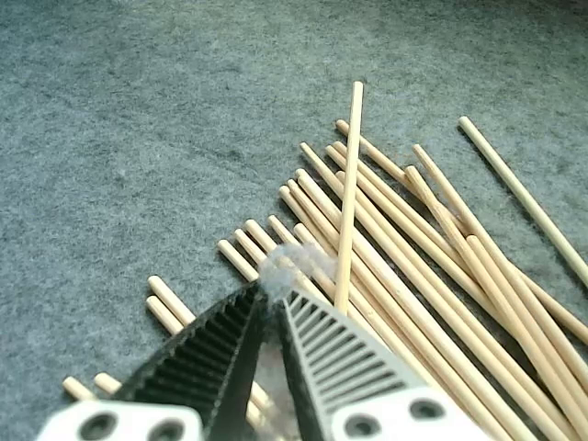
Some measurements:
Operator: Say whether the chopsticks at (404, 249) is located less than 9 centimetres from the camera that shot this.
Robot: no
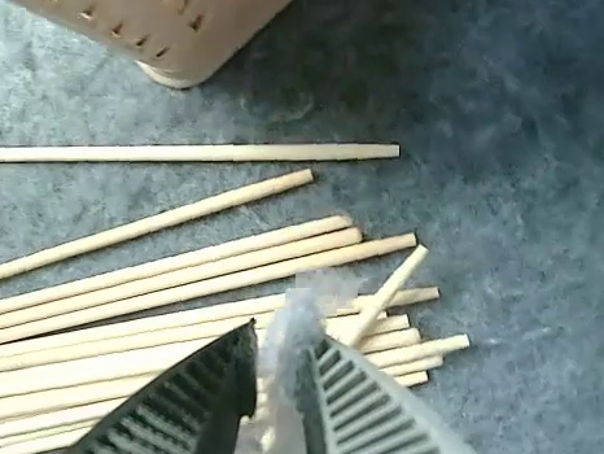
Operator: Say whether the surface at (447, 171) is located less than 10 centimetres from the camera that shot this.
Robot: no
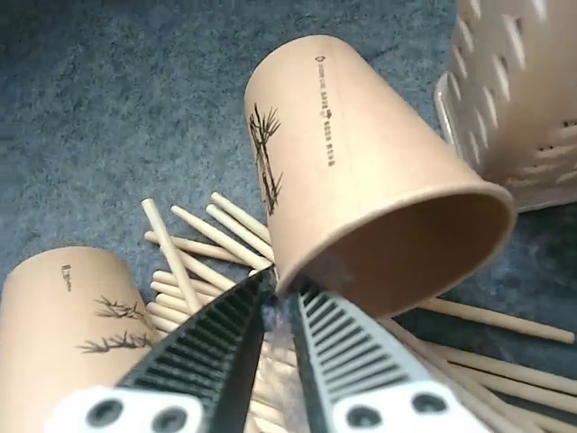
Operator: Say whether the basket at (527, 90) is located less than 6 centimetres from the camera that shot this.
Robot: no
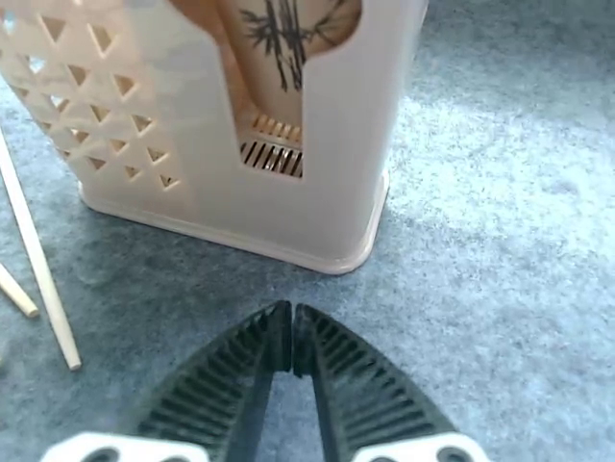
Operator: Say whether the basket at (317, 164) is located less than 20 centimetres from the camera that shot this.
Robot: yes
